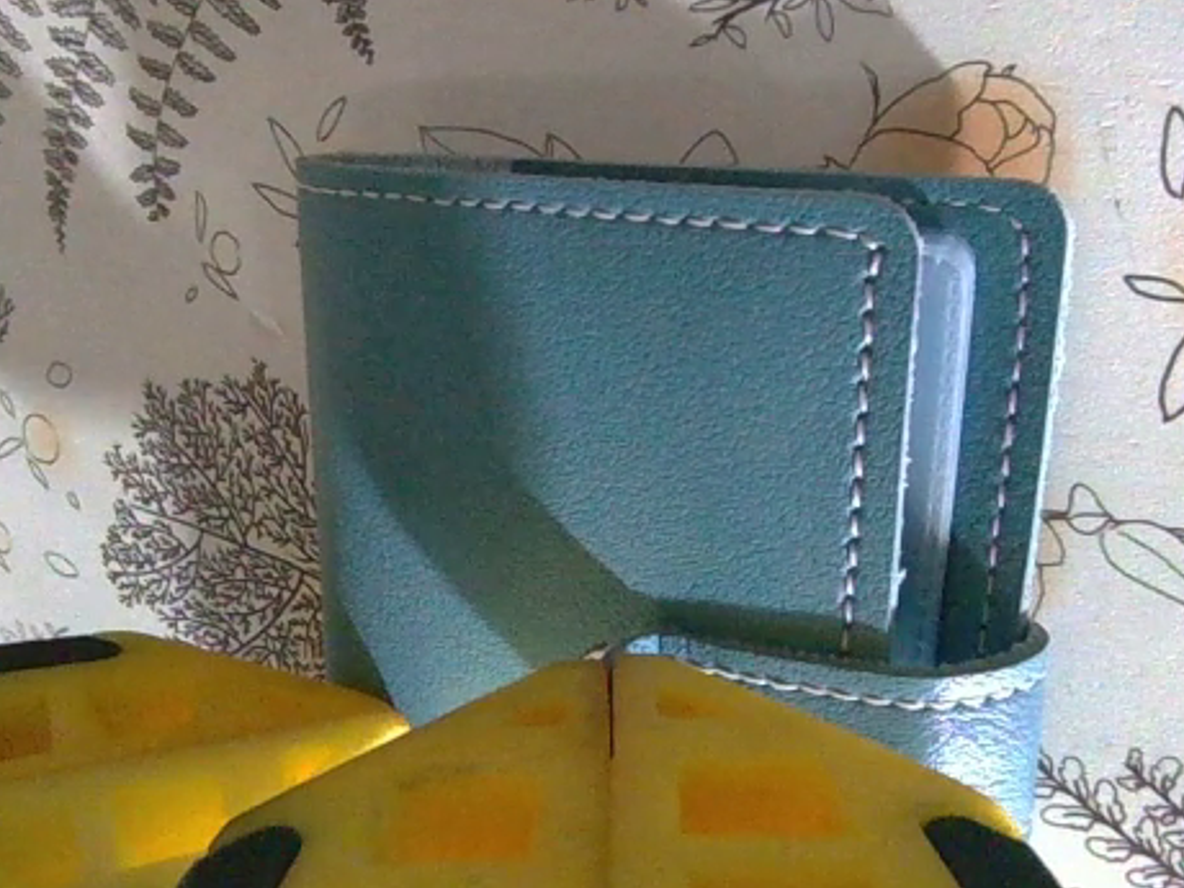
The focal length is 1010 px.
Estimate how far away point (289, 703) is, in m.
0.114
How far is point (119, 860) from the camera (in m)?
0.091
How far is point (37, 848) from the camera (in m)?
0.090
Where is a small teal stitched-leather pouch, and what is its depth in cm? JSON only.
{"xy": [711, 420], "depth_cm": 9.1}
